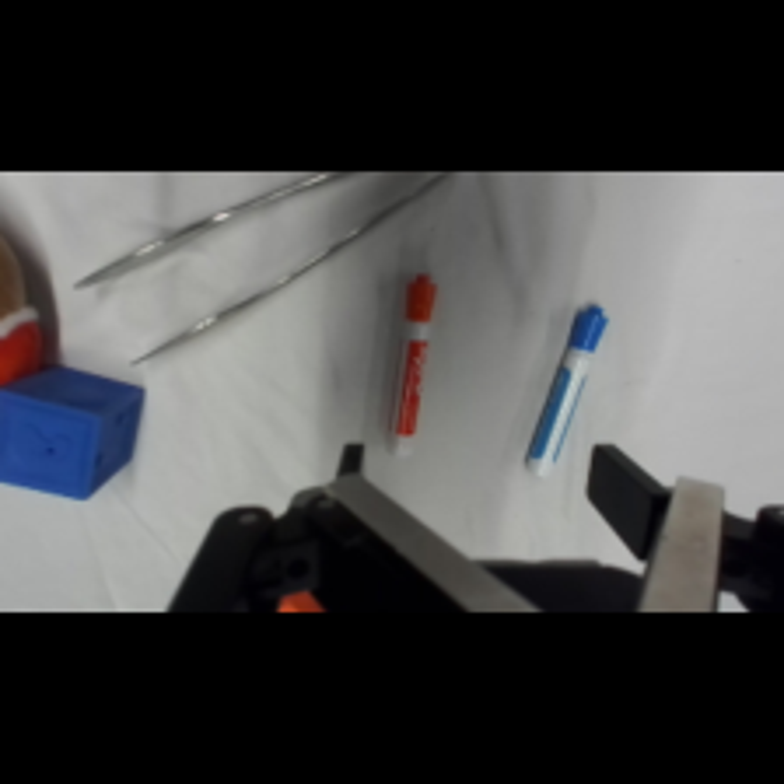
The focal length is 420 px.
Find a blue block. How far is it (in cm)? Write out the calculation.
Location: (64, 432)
Edges: (53, 490), (76, 373)
Span in the image = √((76 - 53)² + (490 - 373)²) = 119 px
Actual span ≈ 7.0 cm
Distance = focal length × actual span / span in the image = 420 × 7.0 / 119 = 24.7 cm
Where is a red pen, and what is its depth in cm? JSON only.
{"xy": [421, 292], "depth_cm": 25.9}
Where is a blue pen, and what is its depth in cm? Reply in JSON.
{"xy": [589, 327], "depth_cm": 27.5}
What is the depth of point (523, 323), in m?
0.284
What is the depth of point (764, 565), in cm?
10.3
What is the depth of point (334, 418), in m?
0.291
